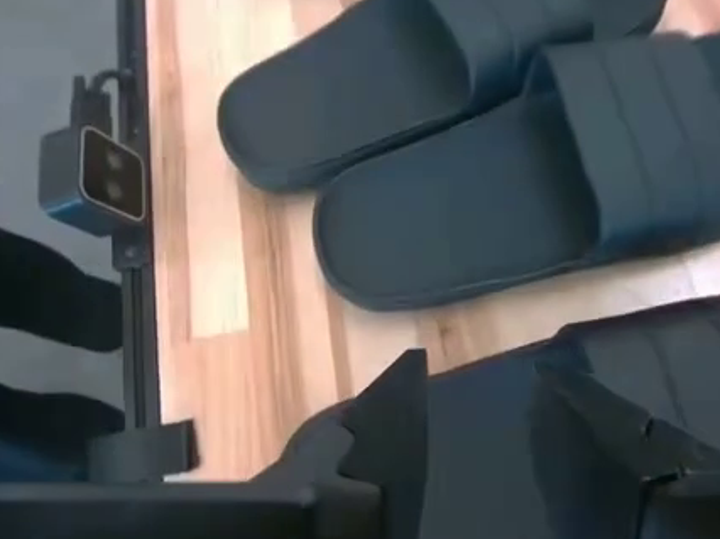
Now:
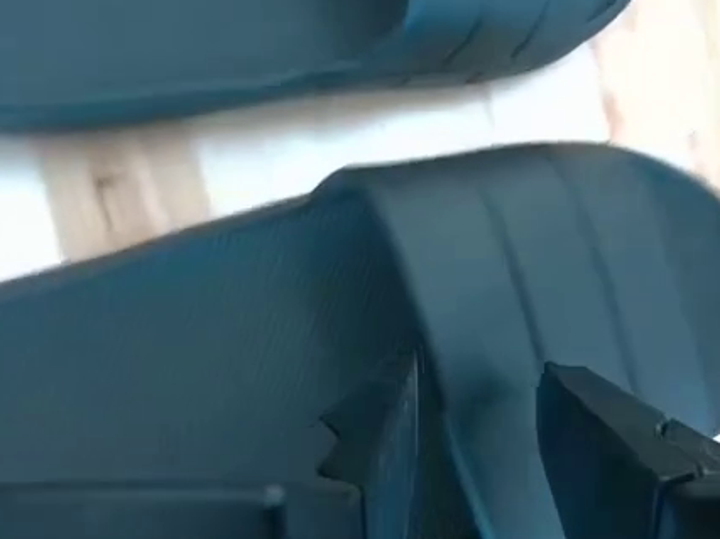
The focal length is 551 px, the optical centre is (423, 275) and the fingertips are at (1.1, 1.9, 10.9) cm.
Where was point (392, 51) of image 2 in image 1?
[598, 252]
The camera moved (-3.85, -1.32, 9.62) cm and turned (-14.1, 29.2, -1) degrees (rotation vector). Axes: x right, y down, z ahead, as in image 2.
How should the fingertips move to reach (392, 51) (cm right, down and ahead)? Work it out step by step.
In image 1: (598, 252)
Lens distortion: small
Without the rotation = (598, 252) rotated by (14.1, -29.2, 1) degrees = (311, 112)
Shift in x = 311 - 392 = -81 px
Pixels from centre = 311 - 423 = -112 px
Depth = (focal length · move right - pixels from centre · move ahead) / shift = (551 · (-3.85) - (-112) · 9.62) / (-81) = (-2121.35 - (-1077.44)) / (-81) = -1043.91 / (-81) = 12.9 cm
Right of the camera = (x - centre x) · depth / focal length = (392 - 423) · 12.9 / 551 = -0.7 cm
Down from the camera = (y - centre y) · depth / focal length = (51 - 275) · 12.9 / 551 = -5.2 cm
Offset = (right, down, depth) - fingertips = (-0.7, -5.2, 12.9) - (1.1, 1.9, 10.9) = (-1.8, -7.1, 2.0) cm
Between the fingers? no
